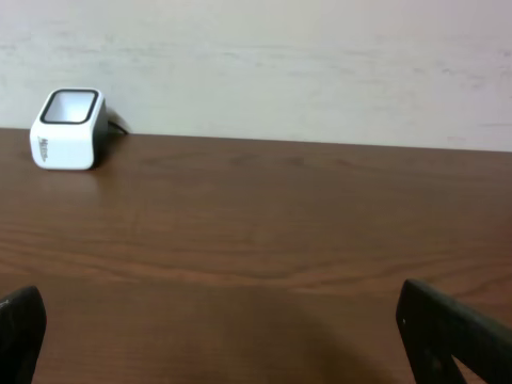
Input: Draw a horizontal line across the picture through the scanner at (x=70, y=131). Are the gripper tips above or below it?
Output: below
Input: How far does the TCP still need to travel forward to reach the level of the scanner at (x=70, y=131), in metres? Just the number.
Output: 0.389
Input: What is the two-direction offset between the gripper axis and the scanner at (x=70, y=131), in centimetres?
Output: 20.0 left / 5.1 down
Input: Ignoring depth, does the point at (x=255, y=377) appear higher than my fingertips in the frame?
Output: no
